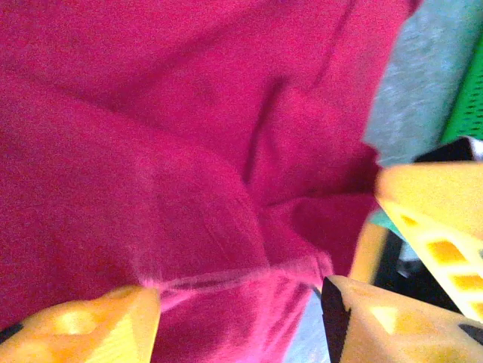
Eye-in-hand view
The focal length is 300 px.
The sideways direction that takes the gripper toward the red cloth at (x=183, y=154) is left.
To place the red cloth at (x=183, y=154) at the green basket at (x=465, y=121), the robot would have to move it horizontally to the right in the image.
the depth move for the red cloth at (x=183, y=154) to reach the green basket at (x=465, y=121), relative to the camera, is farther
